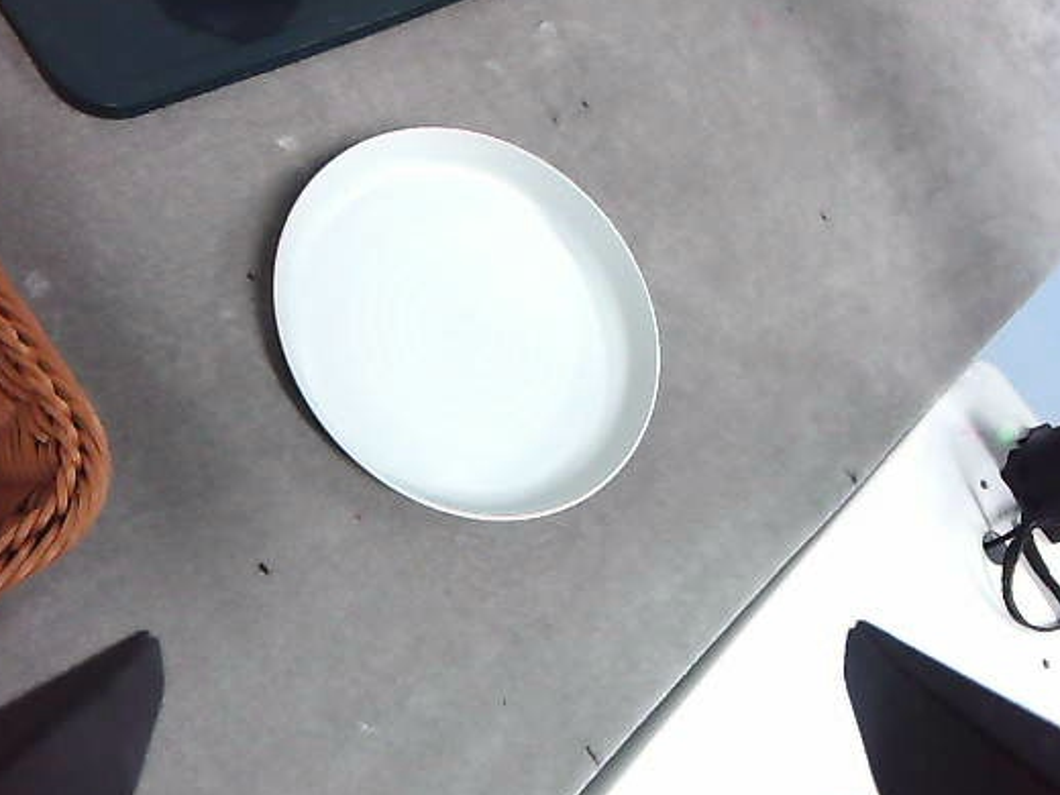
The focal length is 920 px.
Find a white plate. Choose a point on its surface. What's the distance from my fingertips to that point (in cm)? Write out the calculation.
Where the fingertips would meet: at (513, 651), depth ≈ 12.3 cm
White plate: at (465, 314), depth ≈ 42.4 cm
Forward = object depth − fingertip depth = 42.4 − 12.3 = 30.1 cm
Right of the fingertips ≈ -2.0 cm
Down from the fingertips ≈ -8.2 cm
Straight-line distance = √(forward² + right² + down²) = √(30.1² + (-2.0)² + (-8.2)²) = 31.3 cm
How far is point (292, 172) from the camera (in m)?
0.411
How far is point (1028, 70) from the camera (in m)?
0.705
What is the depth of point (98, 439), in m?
0.285
